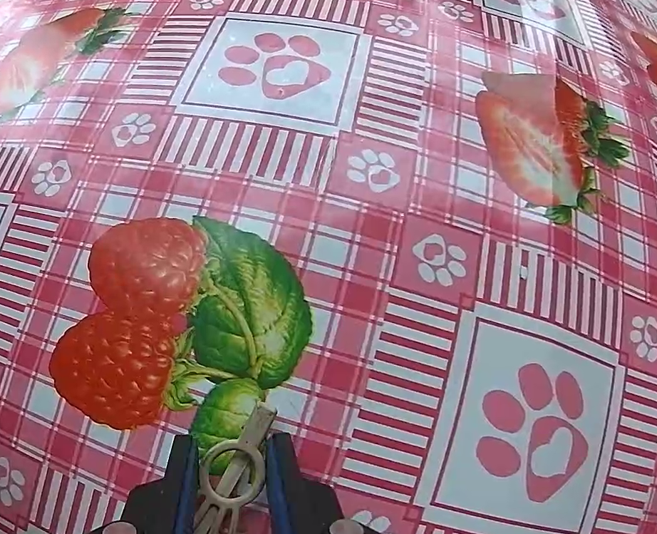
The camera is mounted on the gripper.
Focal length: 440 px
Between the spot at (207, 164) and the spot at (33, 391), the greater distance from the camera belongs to the spot at (207, 164).
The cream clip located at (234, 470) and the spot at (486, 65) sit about 204 mm from each other.
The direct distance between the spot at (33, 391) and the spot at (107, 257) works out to 57 mm.
